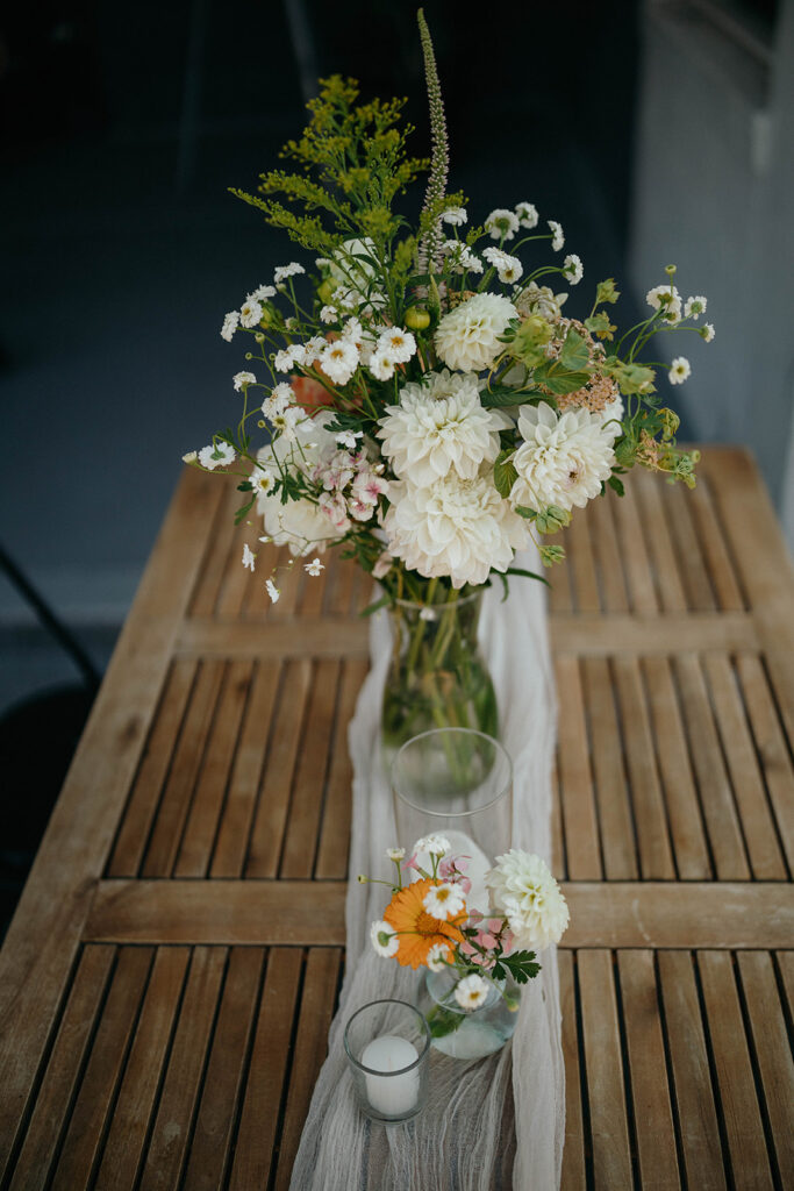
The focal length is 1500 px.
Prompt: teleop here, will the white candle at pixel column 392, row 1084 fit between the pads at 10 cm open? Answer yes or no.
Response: Yes

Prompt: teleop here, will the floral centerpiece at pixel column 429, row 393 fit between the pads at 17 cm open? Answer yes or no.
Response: No

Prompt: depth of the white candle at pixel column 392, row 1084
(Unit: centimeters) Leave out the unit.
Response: 118.9

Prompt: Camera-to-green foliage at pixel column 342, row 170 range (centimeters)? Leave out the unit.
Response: 118.9

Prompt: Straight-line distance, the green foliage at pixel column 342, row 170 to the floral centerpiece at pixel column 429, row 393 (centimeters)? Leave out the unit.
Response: 18.9

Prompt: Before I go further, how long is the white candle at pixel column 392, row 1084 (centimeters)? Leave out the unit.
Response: 6.5

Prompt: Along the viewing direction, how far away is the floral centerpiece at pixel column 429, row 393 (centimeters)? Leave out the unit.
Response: 119.0

